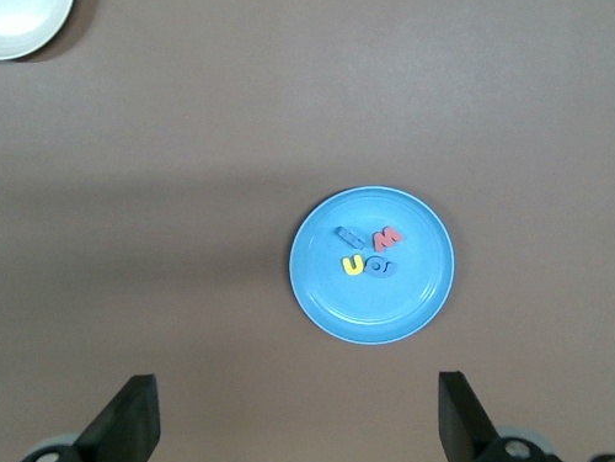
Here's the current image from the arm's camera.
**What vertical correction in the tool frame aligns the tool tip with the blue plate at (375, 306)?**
The gripper should go 115 millimeters down.

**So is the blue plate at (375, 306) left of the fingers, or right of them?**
The blue plate at (375, 306)? right.

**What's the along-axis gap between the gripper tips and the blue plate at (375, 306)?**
Estimated 424 millimeters.

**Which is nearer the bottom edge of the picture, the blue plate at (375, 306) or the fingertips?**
The fingertips are closer to the bottom edge than the blue plate at (375, 306).

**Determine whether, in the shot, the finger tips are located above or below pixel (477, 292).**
The finger tips appear below pixel (477, 292) in the shot.

